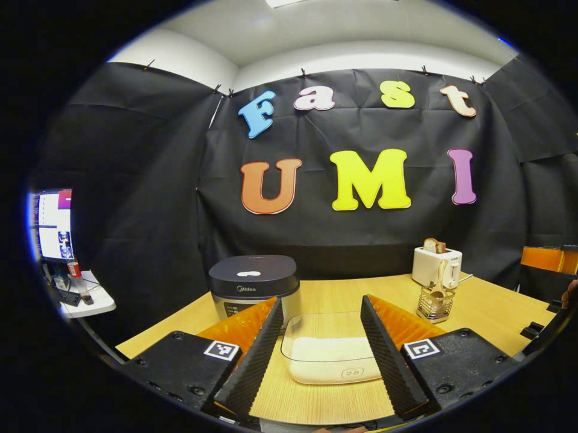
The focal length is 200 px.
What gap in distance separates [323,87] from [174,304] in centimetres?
152.8

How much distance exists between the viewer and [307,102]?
84.6 cm

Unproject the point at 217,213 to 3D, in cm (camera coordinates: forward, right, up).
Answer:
(94.2, -37.5, 1.6)

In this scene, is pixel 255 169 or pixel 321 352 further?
pixel 255 169

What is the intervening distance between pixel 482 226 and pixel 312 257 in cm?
80.7

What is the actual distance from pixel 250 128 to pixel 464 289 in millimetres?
1320

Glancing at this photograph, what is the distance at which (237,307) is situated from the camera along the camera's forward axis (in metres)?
0.339

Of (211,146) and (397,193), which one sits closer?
(397,193)

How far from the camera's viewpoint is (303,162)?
843 mm

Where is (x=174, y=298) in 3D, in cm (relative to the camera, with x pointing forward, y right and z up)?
(78.5, -62.6, -47.1)

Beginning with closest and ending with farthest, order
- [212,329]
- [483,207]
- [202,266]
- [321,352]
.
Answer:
[212,329] < [321,352] < [483,207] < [202,266]

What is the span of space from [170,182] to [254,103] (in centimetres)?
71.4

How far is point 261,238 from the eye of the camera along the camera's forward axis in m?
0.872

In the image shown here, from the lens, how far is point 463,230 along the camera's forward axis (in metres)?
0.561

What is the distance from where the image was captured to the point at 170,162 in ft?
2.761

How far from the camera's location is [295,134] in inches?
34.31

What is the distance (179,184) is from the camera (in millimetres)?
892
